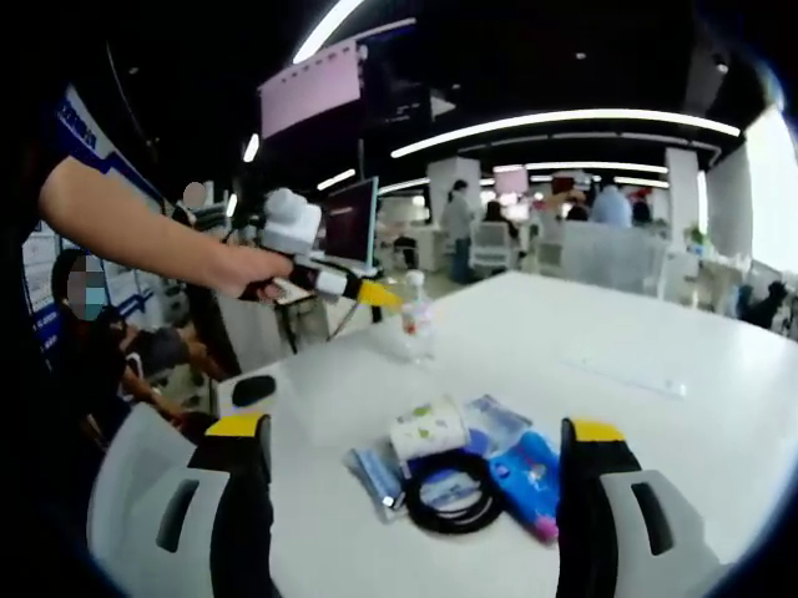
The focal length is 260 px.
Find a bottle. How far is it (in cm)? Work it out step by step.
Location: (417, 310)
Edges: (414, 270), (419, 362)
Size in the image = sqrt((419 - 414)^2 + (362 - 270)^2) = 92 px
Real size: about 18.2 cm
Distance from the camera = focal length * real size / size in the image = 260 * 18.2 / 92 = 51.4 cm
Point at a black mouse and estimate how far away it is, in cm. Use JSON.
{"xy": [253, 389], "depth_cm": 42.1}
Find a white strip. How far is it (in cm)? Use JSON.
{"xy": [596, 112], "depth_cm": 225.0}
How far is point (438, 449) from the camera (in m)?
0.261
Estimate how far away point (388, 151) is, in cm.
489.6
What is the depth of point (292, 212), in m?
0.265
